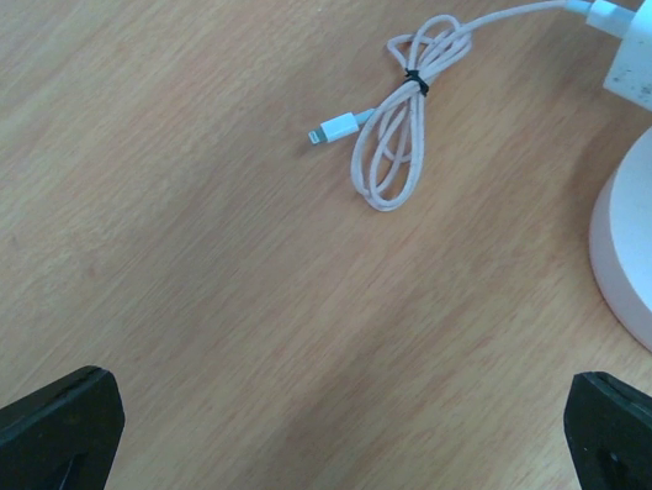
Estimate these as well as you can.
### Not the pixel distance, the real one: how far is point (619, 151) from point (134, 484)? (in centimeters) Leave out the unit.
25

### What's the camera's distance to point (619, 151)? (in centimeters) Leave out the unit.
19

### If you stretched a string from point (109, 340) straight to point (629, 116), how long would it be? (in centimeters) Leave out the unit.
25

